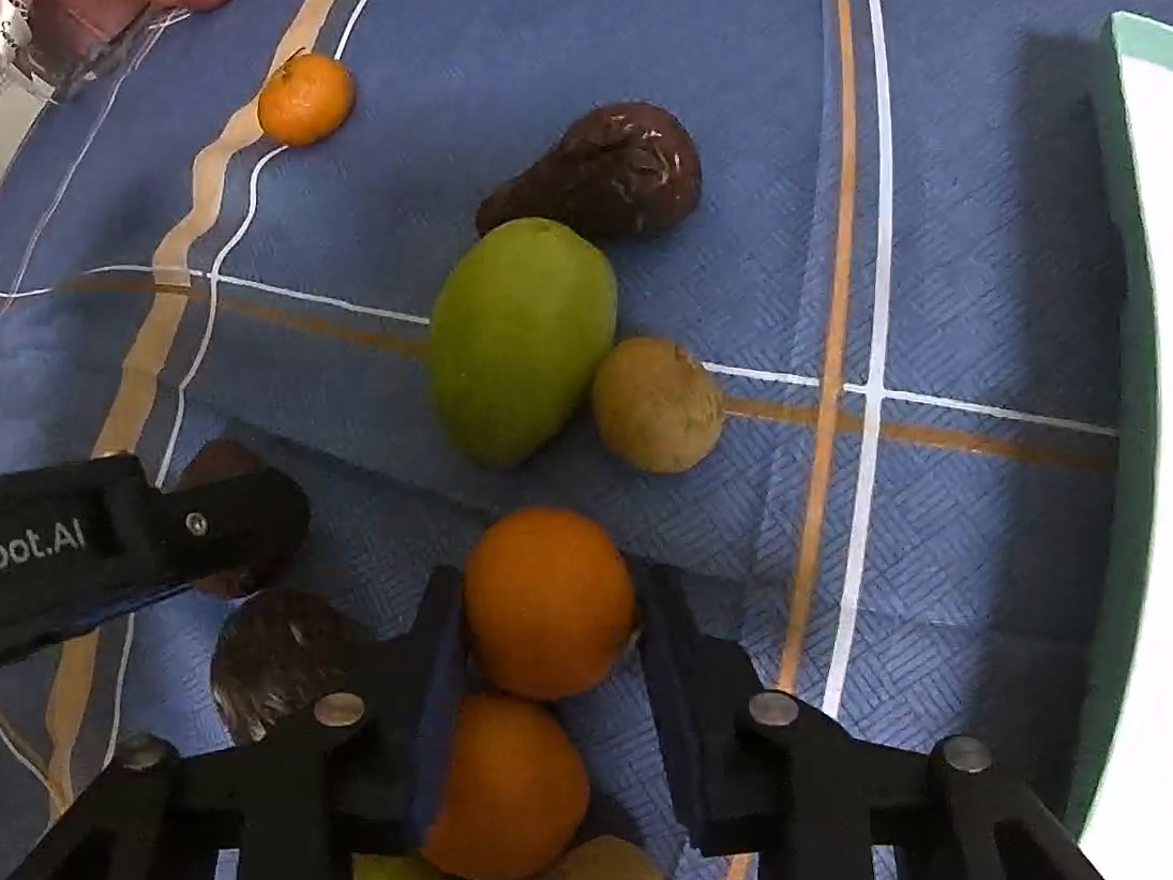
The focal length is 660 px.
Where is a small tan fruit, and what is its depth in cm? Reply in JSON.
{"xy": [653, 405], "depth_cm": 11.8}
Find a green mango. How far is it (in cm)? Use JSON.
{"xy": [520, 339], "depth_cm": 12.1}
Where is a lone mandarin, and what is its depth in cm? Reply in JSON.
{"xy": [305, 98], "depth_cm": 19.1}
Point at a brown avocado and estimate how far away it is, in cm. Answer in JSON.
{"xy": [604, 174], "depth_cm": 13.3}
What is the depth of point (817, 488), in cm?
12.1
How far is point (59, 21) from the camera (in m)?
0.30
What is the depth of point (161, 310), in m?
0.21
